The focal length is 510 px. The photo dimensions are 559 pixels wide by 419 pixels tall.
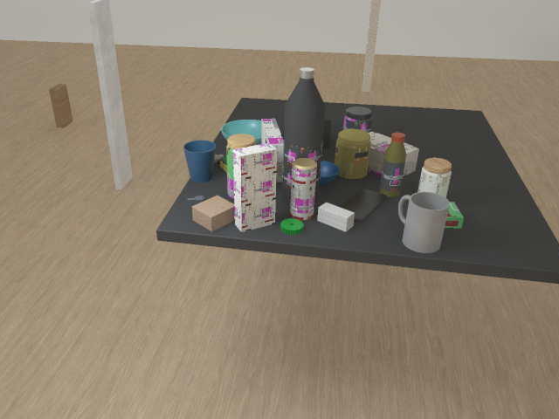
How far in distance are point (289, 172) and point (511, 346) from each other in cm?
118.1

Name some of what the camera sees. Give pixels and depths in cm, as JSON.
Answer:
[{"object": "block", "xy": [335, 216], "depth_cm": 111.6}, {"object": "bottle", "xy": [303, 129], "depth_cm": 110.7}, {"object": "jar", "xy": [352, 154], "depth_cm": 128.9}]

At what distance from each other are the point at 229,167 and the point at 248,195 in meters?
0.148

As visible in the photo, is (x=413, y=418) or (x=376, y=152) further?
(x=413, y=418)

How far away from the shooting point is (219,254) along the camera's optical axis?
2.267 meters

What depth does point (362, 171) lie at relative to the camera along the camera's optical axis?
1321 mm

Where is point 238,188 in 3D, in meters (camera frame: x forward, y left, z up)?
(1.065, 0.087, 0.043)

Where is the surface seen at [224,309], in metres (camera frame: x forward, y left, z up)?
(1.956, 0.213, -0.384)

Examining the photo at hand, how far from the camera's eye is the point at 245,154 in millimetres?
1018

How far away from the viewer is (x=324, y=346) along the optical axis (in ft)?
5.934

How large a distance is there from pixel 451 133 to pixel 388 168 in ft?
1.629

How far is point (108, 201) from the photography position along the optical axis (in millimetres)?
2651

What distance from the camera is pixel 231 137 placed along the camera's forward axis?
1.179m

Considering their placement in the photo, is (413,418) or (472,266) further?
(413,418)

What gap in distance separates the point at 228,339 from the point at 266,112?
81.3 centimetres

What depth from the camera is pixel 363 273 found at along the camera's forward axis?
2181mm

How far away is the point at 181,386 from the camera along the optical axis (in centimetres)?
163.2
